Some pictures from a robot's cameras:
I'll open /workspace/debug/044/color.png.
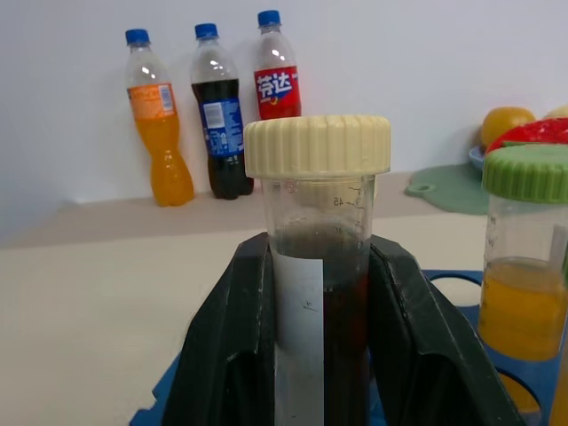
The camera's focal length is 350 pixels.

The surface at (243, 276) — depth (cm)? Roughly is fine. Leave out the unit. 7
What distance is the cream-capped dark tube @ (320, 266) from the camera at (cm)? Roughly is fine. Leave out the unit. 7
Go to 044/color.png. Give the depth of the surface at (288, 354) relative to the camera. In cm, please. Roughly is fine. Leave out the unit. 8
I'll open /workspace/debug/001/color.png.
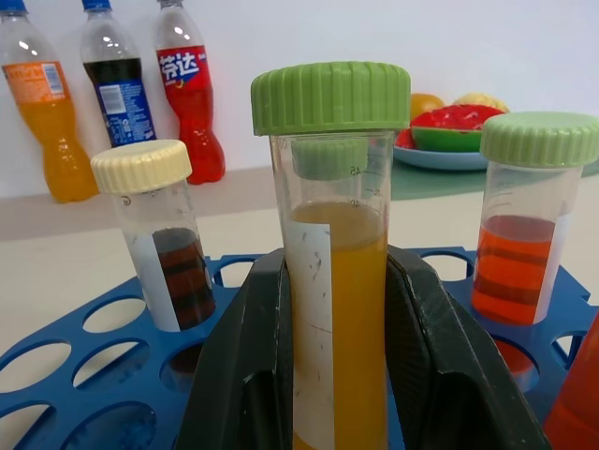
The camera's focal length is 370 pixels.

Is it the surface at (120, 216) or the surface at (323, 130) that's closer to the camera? surface at (323, 130)
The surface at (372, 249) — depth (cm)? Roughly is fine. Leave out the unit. 8
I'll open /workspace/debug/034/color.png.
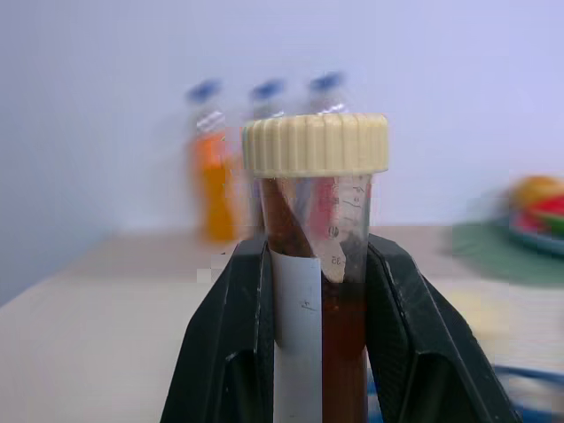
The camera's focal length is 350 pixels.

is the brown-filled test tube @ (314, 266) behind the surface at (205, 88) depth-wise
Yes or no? No
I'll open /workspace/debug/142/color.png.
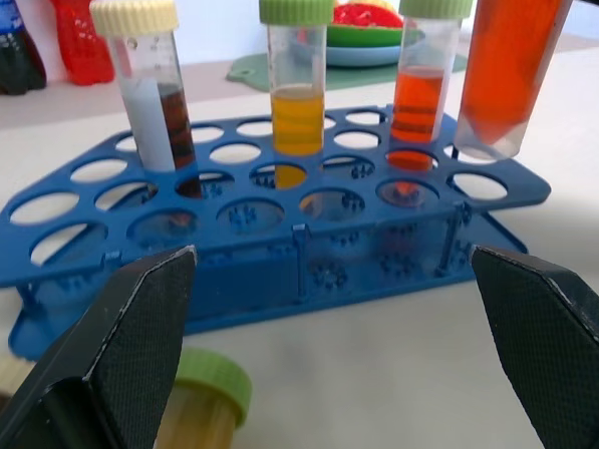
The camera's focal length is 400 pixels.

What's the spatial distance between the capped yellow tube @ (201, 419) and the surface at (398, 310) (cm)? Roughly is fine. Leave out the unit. 10
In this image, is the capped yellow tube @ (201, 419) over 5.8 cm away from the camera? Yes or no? Yes
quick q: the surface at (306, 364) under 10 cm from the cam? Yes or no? No
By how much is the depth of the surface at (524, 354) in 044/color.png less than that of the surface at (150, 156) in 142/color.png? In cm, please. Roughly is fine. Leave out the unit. 7
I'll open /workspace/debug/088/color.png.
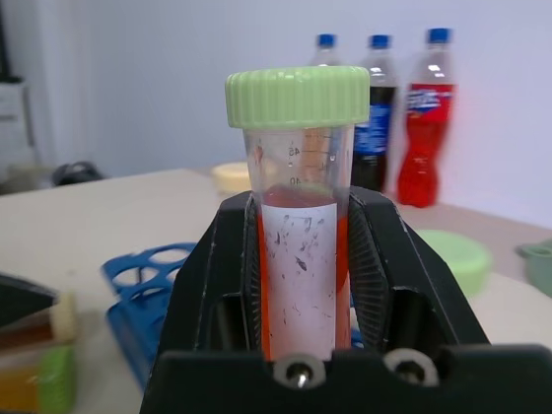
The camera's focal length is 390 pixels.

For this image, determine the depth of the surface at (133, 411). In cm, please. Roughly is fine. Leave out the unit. 21
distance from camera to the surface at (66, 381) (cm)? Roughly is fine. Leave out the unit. 21
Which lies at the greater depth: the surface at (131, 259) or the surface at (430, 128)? surface at (430, 128)
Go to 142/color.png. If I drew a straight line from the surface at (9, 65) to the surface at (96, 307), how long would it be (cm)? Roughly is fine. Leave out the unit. 54
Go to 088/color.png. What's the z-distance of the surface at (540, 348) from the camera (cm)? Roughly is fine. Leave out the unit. 6
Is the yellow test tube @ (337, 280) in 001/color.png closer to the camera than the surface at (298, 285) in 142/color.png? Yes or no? Yes
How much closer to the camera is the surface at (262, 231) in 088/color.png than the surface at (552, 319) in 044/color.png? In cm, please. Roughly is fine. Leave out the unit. 4
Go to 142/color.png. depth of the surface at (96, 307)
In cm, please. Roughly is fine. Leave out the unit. 7
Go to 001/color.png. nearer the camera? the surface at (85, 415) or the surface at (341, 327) surface at (341, 327)
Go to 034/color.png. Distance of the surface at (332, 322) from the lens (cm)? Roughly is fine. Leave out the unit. 8
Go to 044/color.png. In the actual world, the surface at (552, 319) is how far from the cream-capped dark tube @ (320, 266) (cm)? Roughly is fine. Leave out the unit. 11
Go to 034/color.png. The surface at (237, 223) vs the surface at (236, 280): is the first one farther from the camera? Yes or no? Yes
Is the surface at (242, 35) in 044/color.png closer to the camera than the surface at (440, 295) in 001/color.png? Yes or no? No
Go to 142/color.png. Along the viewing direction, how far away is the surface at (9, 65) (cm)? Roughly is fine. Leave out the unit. 47
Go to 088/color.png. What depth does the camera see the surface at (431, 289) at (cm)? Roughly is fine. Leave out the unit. 7
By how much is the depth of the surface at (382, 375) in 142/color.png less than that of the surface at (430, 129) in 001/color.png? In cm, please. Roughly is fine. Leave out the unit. 29
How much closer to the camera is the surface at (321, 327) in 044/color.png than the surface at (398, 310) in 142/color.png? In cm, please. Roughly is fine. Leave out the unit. 11
